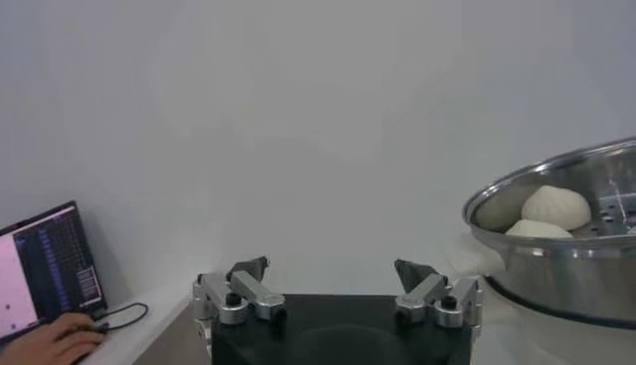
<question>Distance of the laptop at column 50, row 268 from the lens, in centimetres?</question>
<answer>Estimated at 73.1cm.</answer>
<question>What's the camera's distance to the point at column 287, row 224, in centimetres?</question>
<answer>It's 71.1cm away.</answer>
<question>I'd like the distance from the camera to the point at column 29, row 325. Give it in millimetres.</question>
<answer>729mm, roughly.</answer>
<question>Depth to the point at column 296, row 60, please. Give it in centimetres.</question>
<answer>Depth: 67.5cm.</answer>
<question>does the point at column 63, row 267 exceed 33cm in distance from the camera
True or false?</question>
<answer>true</answer>
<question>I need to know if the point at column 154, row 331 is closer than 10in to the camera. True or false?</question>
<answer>false</answer>
